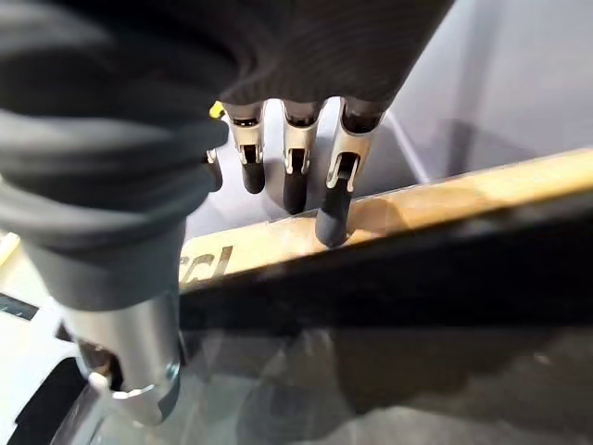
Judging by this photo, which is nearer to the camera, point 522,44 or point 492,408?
point 492,408

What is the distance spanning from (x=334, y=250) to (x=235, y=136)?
0.066 m

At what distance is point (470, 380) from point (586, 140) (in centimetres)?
10.8

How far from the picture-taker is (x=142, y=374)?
0.077 meters

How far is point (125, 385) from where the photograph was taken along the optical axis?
77 mm

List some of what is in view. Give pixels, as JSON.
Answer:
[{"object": "cardboard", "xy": [416, 199]}]

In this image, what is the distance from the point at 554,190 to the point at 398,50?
71mm

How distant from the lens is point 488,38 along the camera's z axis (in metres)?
0.156

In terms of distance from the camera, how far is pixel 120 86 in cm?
4.3

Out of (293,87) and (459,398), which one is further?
(459,398)

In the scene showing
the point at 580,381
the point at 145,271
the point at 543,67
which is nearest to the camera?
the point at 145,271

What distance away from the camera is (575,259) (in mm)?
97

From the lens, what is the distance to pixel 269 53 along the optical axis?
0.058 metres

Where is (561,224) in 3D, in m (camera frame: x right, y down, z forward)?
(0.088, -0.004, 0.092)

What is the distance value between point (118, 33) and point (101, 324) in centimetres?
5.7

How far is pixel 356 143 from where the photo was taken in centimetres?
11.1

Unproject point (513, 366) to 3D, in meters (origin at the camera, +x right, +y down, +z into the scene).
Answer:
(0.087, 0.049, 0.110)

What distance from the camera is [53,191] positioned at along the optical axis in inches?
1.88
